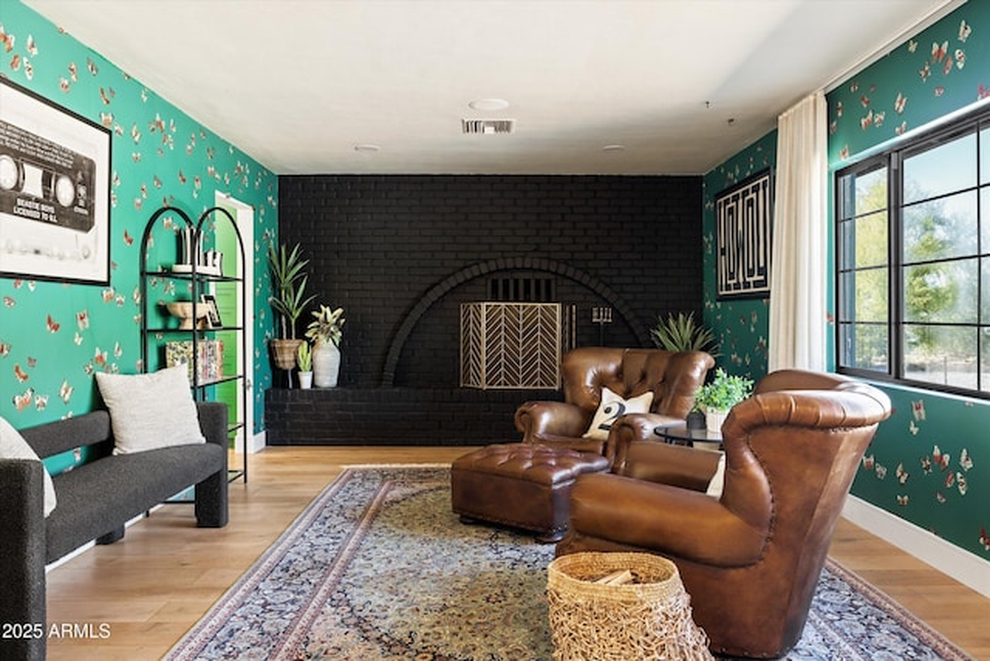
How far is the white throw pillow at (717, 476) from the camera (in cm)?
263.9
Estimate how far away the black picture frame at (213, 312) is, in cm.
518.0
